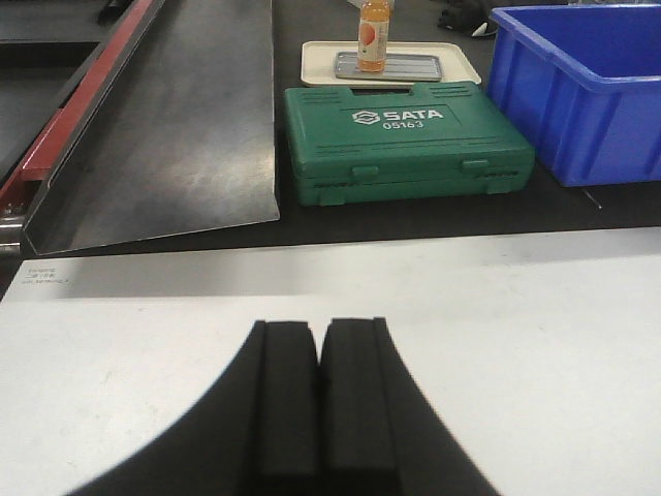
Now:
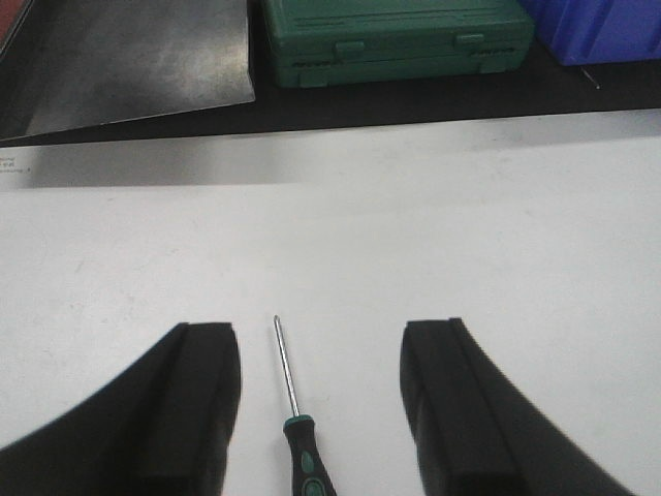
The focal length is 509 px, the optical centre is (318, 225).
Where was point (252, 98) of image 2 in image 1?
[276, 217]
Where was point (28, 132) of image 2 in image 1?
[72, 247]
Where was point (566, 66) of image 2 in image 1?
[567, 187]
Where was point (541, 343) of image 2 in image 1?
[561, 465]
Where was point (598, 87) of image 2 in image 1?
[600, 206]
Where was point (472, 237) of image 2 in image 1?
[486, 351]
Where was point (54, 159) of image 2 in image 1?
[91, 270]
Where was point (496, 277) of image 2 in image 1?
[512, 394]
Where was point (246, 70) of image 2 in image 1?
[272, 192]
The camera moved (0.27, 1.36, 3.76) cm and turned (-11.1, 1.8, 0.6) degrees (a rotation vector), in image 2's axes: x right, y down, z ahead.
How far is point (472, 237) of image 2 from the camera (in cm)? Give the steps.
Same point in image 1: (486, 351)
Lens distortion: small
Corrected for the turn = (486, 351) rotated by (11.1, -1.8, -0.6) degrees = (465, 248)
Shift in y = 248 - 237 = 11 px
Pixels from centre = 248 - 225 = 23 px
Depth = (focal length * move down - pixels from centre * move ahead) / shift = (509 * 1.36 - 23 * 3.76) / 11 = (692.24 - 86.48) / 11 = 605.76 / 11 = 55.1 cm
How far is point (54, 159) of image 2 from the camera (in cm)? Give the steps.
Same point in image 1: (91, 270)
Lens distortion: small
Corrected for the turn = (91, 270) rotated by (11.1, -1.8, -0.6) degrees = (71, 174)
Shift in x = 71 - 54 = 17 px
Pixels from centre = 71 - 318 = -247 px
Depth = (focal length * move right - pixels from centre * move ahead) / shift = (509 * 0.27 - (-247) * 3.76) / 17 = (137.43 - (-928.72)) / 17 = 1066.15 / 17 = 62.7 cm
